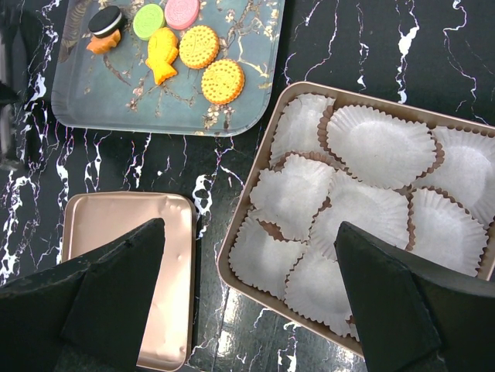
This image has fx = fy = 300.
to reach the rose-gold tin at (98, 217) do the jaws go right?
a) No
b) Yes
a
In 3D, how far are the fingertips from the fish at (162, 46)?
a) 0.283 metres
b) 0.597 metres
a
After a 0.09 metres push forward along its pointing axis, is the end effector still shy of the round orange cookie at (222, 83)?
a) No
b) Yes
b
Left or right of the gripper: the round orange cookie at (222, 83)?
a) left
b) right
a
